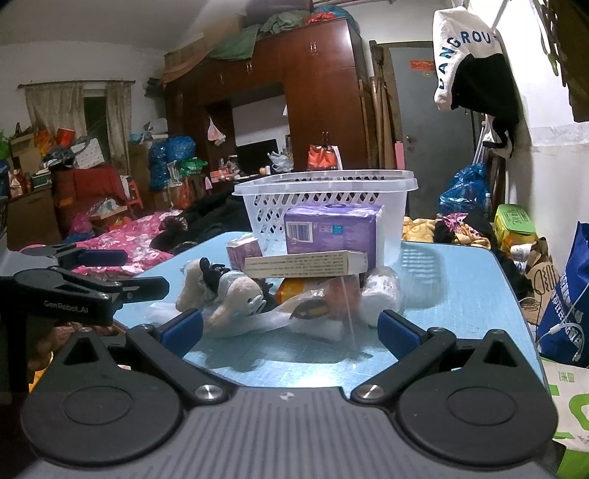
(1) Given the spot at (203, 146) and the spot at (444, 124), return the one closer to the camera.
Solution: The spot at (444, 124).
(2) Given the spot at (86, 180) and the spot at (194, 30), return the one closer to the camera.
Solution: The spot at (86, 180).
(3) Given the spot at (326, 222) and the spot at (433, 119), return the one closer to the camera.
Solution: The spot at (326, 222).
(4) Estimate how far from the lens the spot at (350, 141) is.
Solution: ~8 ft.
